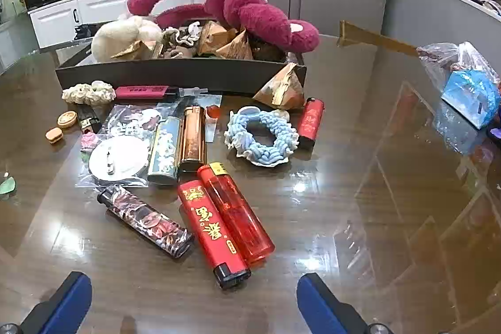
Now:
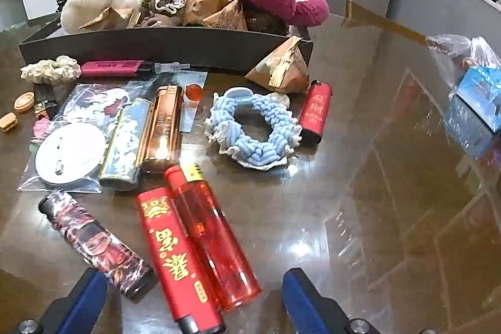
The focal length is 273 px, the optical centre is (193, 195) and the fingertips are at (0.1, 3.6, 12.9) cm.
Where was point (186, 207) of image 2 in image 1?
[216, 193]
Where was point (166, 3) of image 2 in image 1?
[183, 36]
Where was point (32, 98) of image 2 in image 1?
[74, 116]
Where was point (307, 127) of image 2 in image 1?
[303, 135]
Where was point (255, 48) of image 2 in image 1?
[259, 74]
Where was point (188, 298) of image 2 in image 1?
[222, 251]
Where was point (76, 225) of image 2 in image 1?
[133, 208]
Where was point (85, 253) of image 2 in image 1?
[142, 227]
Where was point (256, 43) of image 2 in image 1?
[260, 70]
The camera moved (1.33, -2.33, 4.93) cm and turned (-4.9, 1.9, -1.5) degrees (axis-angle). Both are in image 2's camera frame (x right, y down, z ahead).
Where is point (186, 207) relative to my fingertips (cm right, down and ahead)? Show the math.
Same point in image 1: (216, 193)
Lens distortion: small
With the camera's turn undone = (216, 193) rotated by (4.9, -1.9, 1.5) degrees = (207, 170)
Parallax in y = 170 - 207 = -37 px
Pixels from centre = 170 - 195 = -25 px
Depth = (focal length * move down - pixels from centre * move ahead) / parallax = (273 * (-2.33) - (-25) * 4.93) / (-37) = (-636.09 - (-123.25)) / (-37) = -512.84 / (-37) = 13.9 cm
Right of the camera = (x - centre x) * depth / focal length = (186 - 193) * 13.9 / 273 = -0.4 cm
Down from the camera = (y - centre y) * depth / focal length = (207 - 195) * 13.9 / 273 = 0.6 cm
From the fingertips = (right, down, depth) - fingertips = (-0.4, 0.6, 13.9) - (0.1, 3.6, 12.9) = (-0.5, -3.0, 1.0) cm
Would the fingertips close on that exact spot? no
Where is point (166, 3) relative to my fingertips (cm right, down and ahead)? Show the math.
Same point in image 1: (183, 36)
Lens distortion: too large to triangulate
Depth by eye: about 23.0 cm
Right of the camera: about -2.7 cm
Down from the camera: about -19.8 cm
From the fingertips = (right, down, depth) - fingertips = (-2.7, -19.8, 23.0) - (0.1, 3.6, 12.9) = (-2.8, -23.4, 10.1) cm
Would the fingertips close on that exact spot? no
